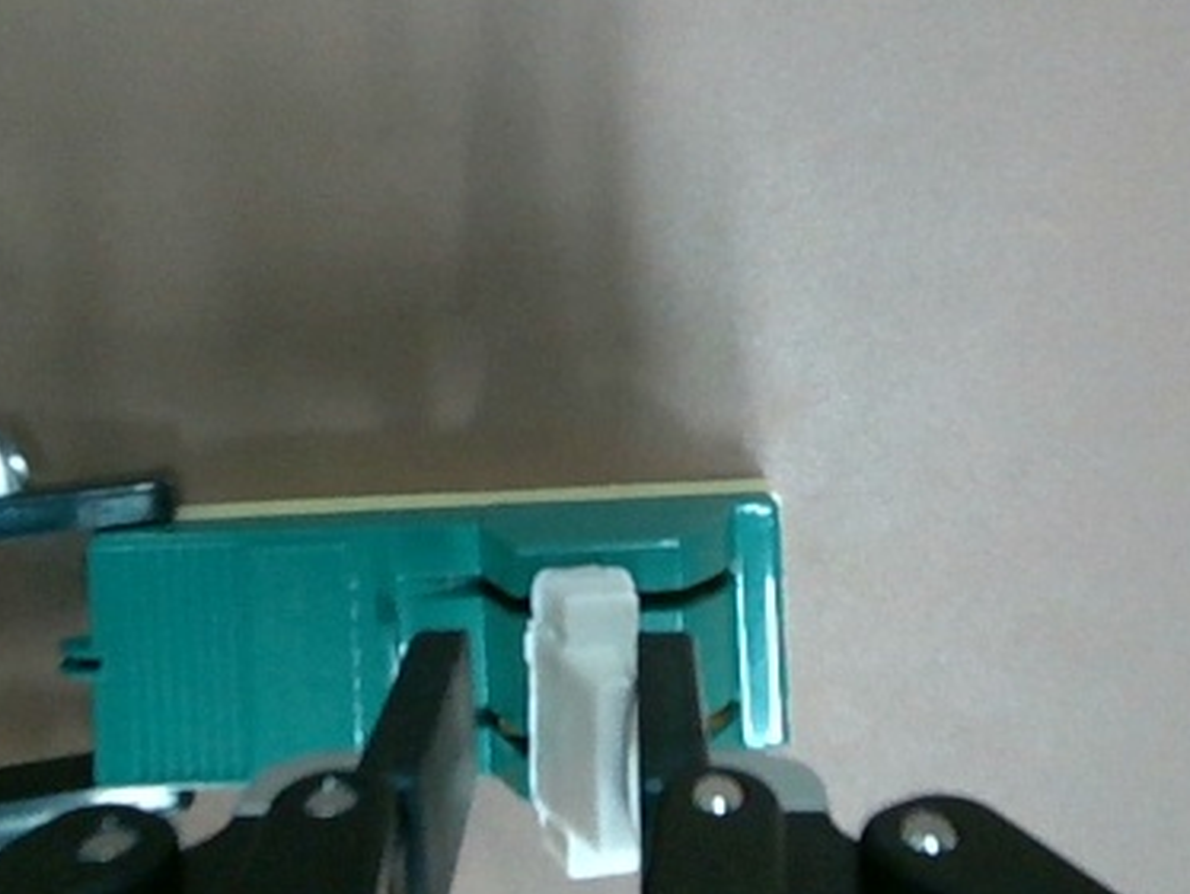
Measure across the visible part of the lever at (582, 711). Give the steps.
Physical size ~ 3.5 cm
Edges: (582, 566), (582, 879)
Apparent size = 879 - 566 = 313 px
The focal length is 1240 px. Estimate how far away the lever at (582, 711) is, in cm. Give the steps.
Depth = focal length * physical size / apparent size = 1240 * 3.5 / 313 = 13.9 cm
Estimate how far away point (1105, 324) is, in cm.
24.1
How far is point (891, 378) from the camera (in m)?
0.24
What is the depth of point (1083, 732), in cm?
24.1
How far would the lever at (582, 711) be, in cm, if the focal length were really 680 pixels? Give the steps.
Depth = focal length * physical size / apparent size = 680 * 3.5 / 313 = 7.6 cm
